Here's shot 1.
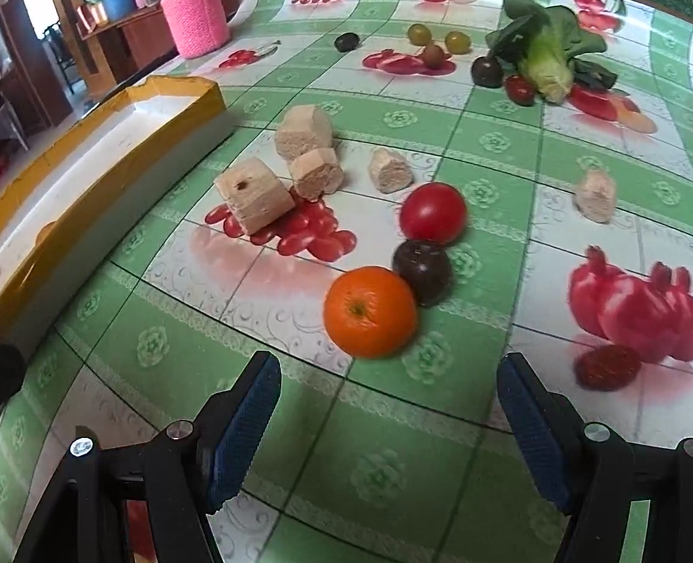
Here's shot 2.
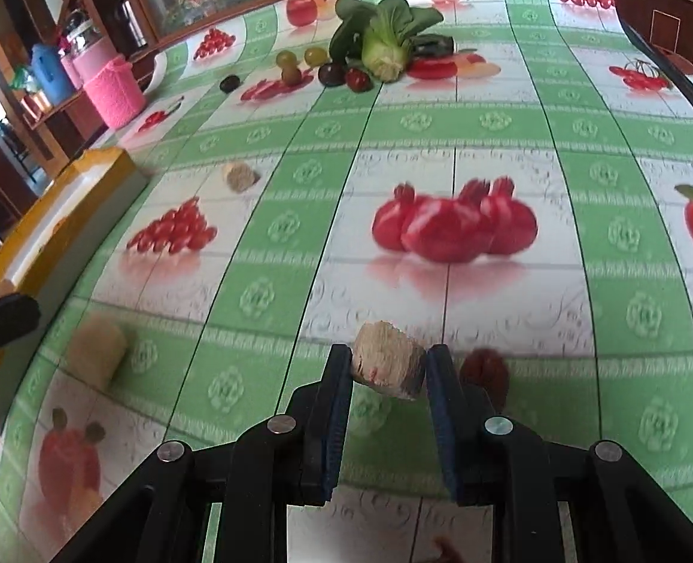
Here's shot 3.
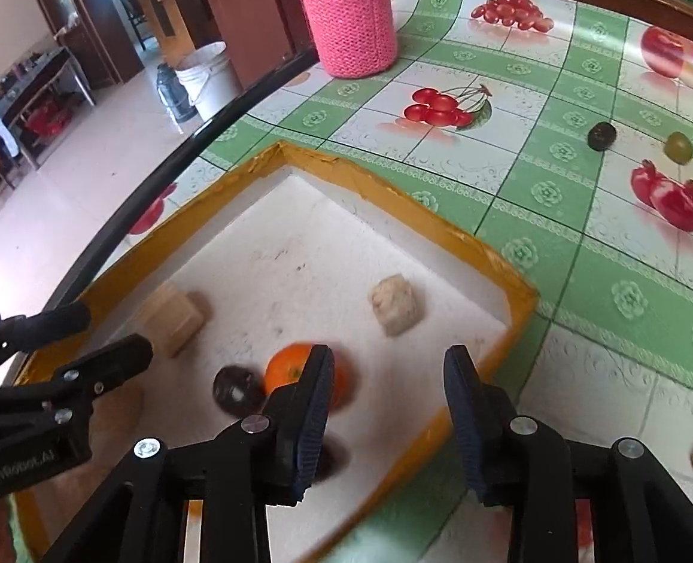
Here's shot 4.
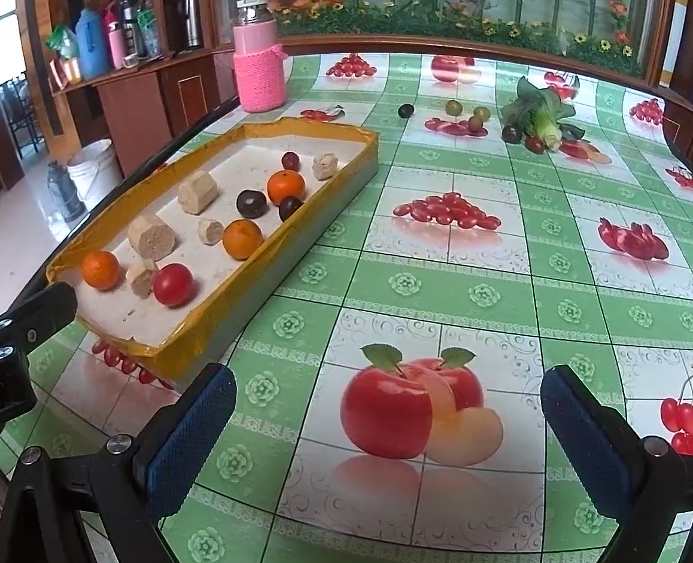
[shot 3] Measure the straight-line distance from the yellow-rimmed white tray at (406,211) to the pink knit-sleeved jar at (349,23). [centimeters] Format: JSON {"answer_cm": 20.5}
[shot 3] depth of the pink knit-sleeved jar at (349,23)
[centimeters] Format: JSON {"answer_cm": 25.5}
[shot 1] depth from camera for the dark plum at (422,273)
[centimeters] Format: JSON {"answer_cm": 14.0}
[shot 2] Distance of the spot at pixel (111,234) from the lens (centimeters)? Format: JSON {"answer_cm": 27.9}
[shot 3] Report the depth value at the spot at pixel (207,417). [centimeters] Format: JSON {"answer_cm": 17.5}
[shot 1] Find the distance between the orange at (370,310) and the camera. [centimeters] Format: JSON {"answer_cm": 12.8}
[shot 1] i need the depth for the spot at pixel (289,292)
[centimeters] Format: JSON {"answer_cm": 17.0}
